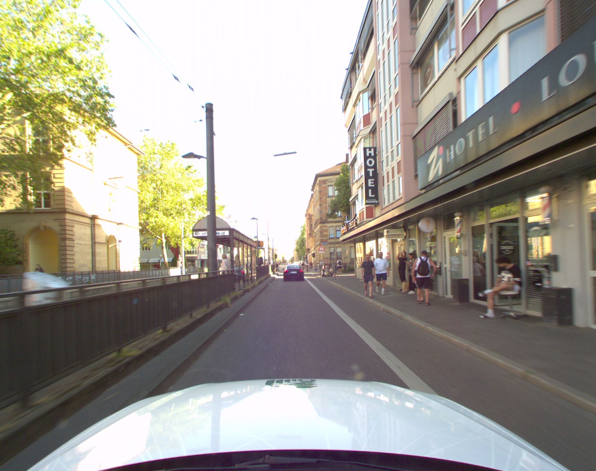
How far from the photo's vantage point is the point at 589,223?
598 centimetres

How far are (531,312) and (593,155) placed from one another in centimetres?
353

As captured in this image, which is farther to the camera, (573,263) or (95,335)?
(573,263)

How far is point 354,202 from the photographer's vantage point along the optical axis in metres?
26.7

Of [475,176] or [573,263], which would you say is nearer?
[573,263]

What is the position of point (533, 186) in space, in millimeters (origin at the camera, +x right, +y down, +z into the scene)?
(5305, -1075, 7313)

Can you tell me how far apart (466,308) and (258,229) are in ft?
54.6

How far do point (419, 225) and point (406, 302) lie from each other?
2.93 meters

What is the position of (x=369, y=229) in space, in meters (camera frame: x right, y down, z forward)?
(4.01, -0.28, 17.82)

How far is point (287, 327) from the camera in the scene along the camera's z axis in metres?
7.24

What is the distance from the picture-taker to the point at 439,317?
7.84 m

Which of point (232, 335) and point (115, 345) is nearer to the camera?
point (115, 345)

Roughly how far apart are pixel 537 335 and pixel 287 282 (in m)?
20.6

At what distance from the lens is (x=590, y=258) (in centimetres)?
592

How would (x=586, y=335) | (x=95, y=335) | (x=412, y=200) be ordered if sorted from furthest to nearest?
(x=412, y=200) > (x=586, y=335) > (x=95, y=335)

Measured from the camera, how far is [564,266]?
638 centimetres

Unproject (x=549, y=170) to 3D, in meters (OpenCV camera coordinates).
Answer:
(4.73, -1.18, 6.12)

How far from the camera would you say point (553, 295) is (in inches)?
244

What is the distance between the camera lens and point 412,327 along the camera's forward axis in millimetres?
7237

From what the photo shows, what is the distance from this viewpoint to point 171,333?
5.18 metres

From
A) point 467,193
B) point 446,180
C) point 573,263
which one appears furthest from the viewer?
point 446,180

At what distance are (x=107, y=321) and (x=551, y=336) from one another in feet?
23.3

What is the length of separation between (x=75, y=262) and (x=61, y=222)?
356 cm
